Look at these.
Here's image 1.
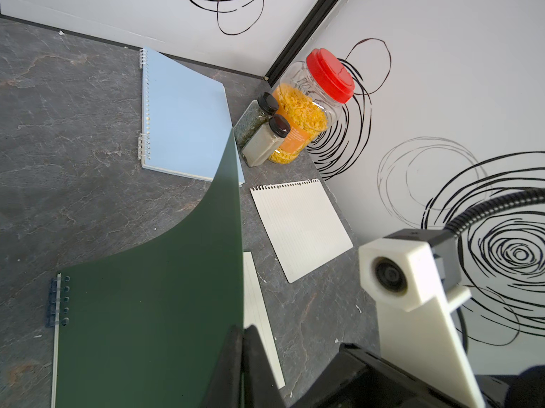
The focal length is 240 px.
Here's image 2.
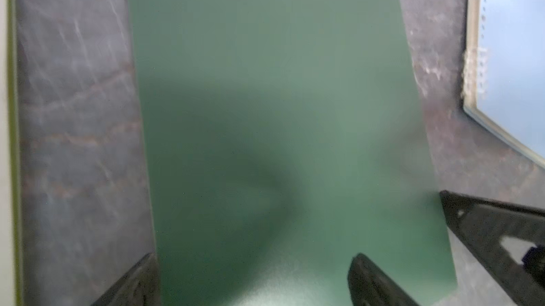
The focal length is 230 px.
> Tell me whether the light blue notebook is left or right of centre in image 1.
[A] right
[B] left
[B] left
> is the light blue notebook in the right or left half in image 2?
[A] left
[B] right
[B] right
